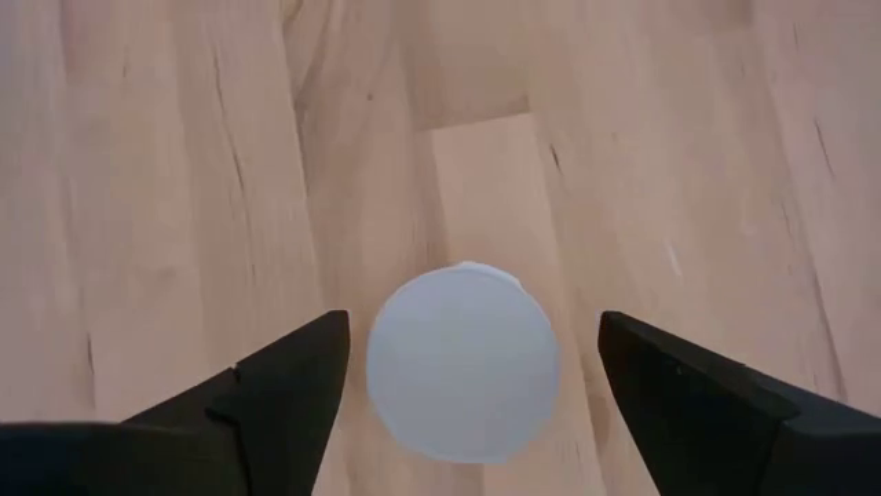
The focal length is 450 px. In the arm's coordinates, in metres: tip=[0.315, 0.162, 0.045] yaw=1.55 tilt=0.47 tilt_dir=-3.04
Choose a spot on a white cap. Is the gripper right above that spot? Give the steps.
White cap: at (463, 352)
Going straight down, the gripper lands at: (481, 328)
Offset right in the picture ≈ -0.004 m
Offset up in the picture ≈ -0.004 m
Picture right, in the arm's axes = (cos(yaw), sin(yaw)) = (cos(1.55), sin(1.55)) = (0.021, 1.000)
Picture up, in the arm's axes = (-sin(yaw), cos(yaw)) = (-1.000, 0.021)
Move = offset right · picture right + offset up · picture up = -0.004 · (0.021, 1.000) + (-0.004) · (-1.000, 0.021) = (0.004, -0.004) m
New position = tip + move = (0.315, 0.162) + (0.004, -0.004) = (0.319, 0.158) m
Distance to move = √(0.004² + (-0.004)²) = 0.006 m
Lined up (within 0.02 m)? 0.006 < 0.02, so yes
